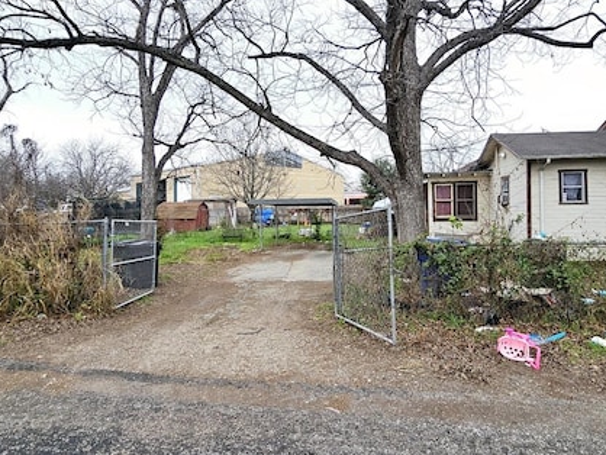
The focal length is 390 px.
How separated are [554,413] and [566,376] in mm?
887

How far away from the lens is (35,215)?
6.61 meters

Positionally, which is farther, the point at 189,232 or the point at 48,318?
the point at 189,232

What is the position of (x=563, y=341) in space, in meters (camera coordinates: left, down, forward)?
(-3.05, 1.32, 4.53)

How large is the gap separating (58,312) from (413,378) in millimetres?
5297

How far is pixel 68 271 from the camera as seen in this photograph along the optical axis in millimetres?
6319

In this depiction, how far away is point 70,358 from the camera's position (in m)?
4.58

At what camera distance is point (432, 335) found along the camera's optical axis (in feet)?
15.8

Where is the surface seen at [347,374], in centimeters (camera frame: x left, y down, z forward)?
(-45, 146, 396)

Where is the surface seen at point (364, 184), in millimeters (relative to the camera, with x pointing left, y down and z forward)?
(-4269, -2979, 26411)

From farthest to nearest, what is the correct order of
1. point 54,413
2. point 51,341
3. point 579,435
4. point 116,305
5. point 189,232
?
1. point 189,232
2. point 116,305
3. point 51,341
4. point 54,413
5. point 579,435

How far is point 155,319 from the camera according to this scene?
641cm

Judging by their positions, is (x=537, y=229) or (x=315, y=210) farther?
(x=315, y=210)

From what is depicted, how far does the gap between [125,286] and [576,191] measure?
39.7 feet

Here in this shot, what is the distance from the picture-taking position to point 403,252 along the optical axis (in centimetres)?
557

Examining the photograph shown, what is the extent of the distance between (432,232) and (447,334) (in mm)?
12030

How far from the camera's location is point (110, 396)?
3597 millimetres

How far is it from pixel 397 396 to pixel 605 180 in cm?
1118

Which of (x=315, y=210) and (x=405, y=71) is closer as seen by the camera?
(x=405, y=71)

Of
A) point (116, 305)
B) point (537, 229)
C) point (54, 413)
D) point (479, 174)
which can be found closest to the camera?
point (54, 413)

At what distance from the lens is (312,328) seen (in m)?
5.69

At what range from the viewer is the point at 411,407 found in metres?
3.22

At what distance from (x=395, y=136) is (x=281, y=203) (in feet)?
44.0
